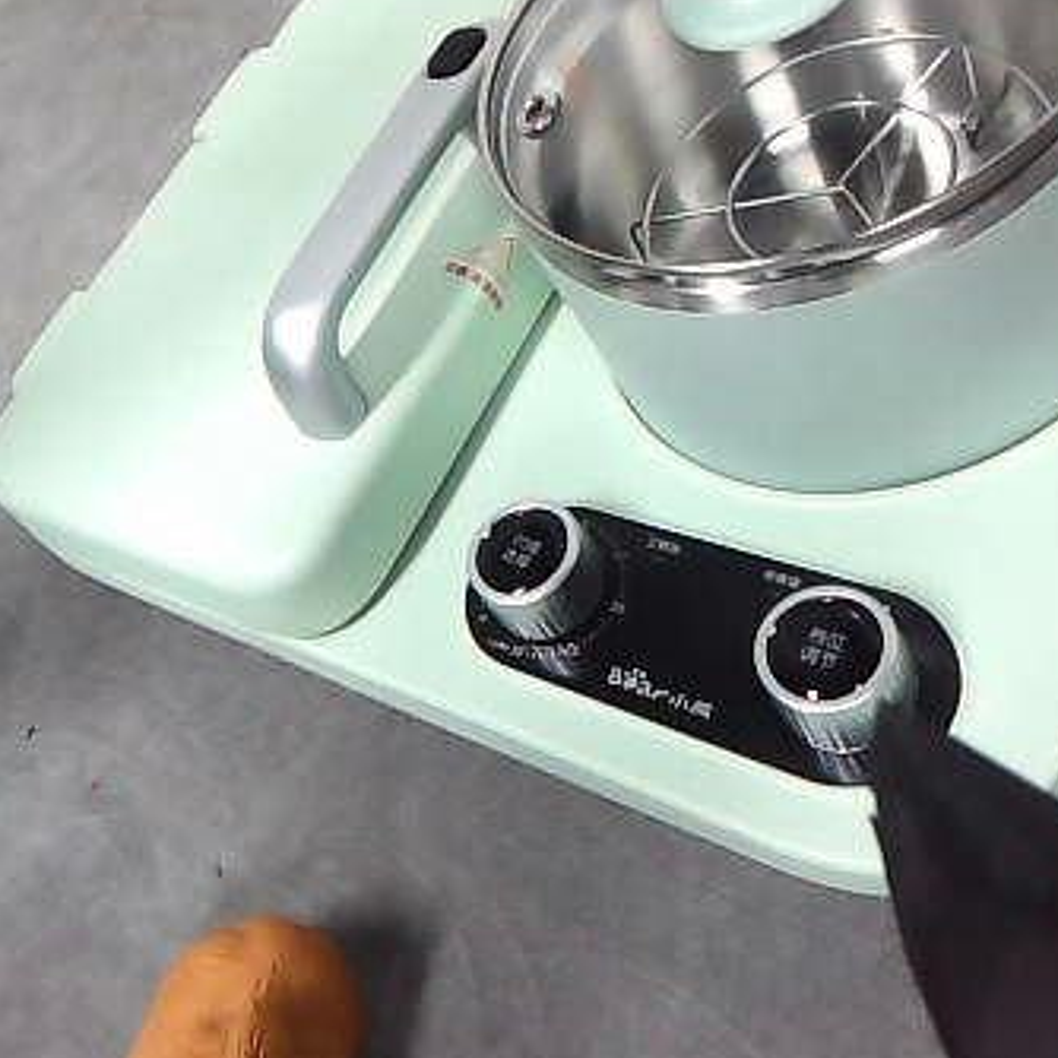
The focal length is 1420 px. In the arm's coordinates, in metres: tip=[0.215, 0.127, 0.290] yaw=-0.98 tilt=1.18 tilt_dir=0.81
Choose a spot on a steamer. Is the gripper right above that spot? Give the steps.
Steamer: pixel (904, 324)
Going straight down, the gripper lands: below the picture
Error right in the picture ≈ 0.044 m
Error up in the picture ≈ 0.168 m
Picture right, in the arm's axes = (cos(yaw), sin(yaw)) = (cos(-0.98), sin(-0.98)) = (0.557, -0.830)
Picture up, in the arm's axes = (-sin(yaw), cos(yaw)) = (0.830, 0.557)
Move = error right × picture right + error up × picture up = 0.044 × (0.557, -0.830) + 0.168 × (0.830, 0.557) = (0.164, 0.057) m
Target = tip + move = (0.215, 0.127) + (0.164, 0.057) = (0.379, 0.184) m
Length of the move = √(0.164² + 0.057²) = 0.174 m
Lined up (within 0.02 m)? 0.174 ≥ 0.02, so no
